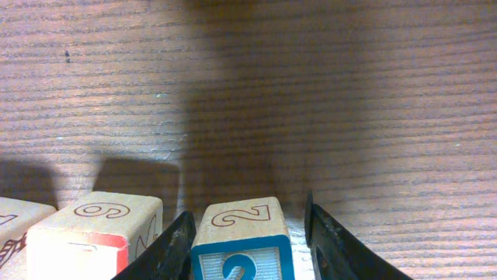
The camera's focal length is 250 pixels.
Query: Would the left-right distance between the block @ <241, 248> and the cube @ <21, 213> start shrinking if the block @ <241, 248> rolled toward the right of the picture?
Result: no
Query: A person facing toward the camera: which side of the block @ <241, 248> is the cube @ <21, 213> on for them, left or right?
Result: right
